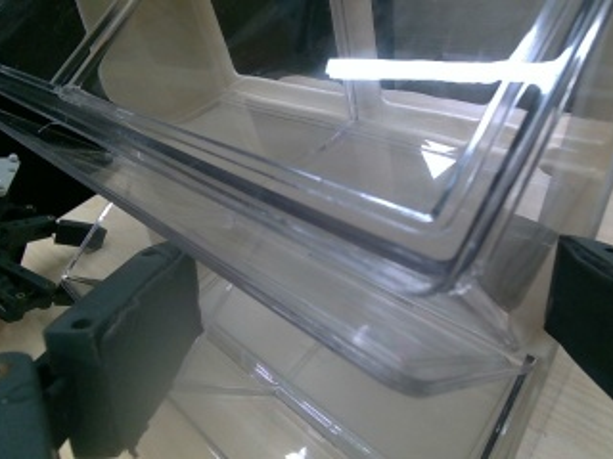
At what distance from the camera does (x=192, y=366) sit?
300 millimetres

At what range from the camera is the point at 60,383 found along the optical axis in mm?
63

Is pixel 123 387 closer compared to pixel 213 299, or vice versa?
pixel 123 387

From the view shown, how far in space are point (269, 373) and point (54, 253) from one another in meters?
0.294

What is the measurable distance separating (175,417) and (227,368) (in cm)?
4.3

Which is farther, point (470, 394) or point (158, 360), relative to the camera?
point (470, 394)

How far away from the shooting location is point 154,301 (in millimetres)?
77

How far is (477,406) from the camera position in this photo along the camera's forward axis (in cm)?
22.8

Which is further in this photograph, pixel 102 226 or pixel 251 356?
pixel 102 226

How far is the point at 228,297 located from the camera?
33.6cm

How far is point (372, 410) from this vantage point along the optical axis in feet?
0.796

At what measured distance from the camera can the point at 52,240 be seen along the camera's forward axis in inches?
18.27

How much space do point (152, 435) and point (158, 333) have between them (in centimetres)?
23.1

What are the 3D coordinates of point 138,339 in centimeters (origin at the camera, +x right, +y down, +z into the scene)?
(-2.8, 1.9, 7.3)

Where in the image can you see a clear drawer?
(343, 287)

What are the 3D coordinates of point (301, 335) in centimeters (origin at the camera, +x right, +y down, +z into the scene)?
(-0.3, 7.4, 29.2)

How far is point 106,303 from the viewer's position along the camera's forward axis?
0.231 ft

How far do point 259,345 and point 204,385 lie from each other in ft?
0.146
